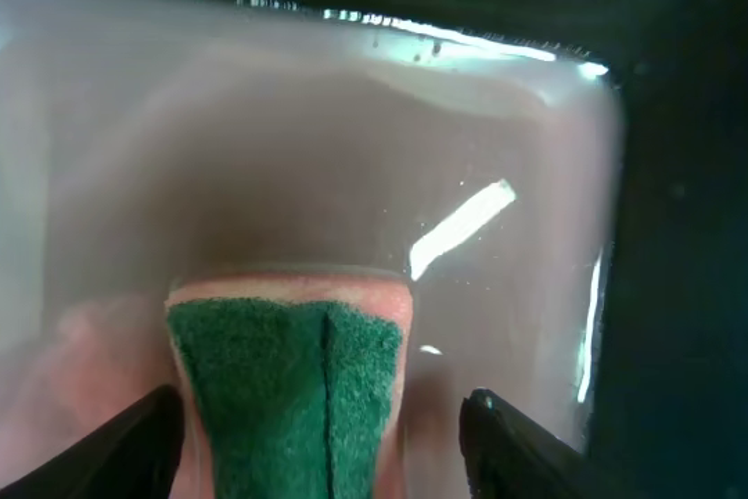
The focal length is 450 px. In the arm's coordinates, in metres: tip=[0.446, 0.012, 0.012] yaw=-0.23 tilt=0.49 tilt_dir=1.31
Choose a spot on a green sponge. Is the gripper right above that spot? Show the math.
Green sponge: pixel (281, 374)
Where the gripper would land: (319, 409)
Gap right in the image ≈ -0.007 m
Gap up in the image ≈ 0.012 m
Image right, in the arm's axes = (cos(yaw), sin(yaw)) = (cos(-0.23), sin(-0.23)) = (0.974, -0.228)
Image up, in the arm's axes = (-sin(yaw), cos(yaw)) = (0.228, 0.974)
Move = gap right × image right + gap up × image up = -0.007 × (0.974, -0.228) + 0.012 × (0.228, 0.974) = (-0.004, 0.013) m
Goal = tip + move = (0.446, 0.012) + (-0.004, 0.013) = (0.442, 0.025) m
Length of the move = √((-0.004)² + 0.013²) = 0.014 m
Lined up (within 0.02 m)? 0.014 < 0.02, so yes
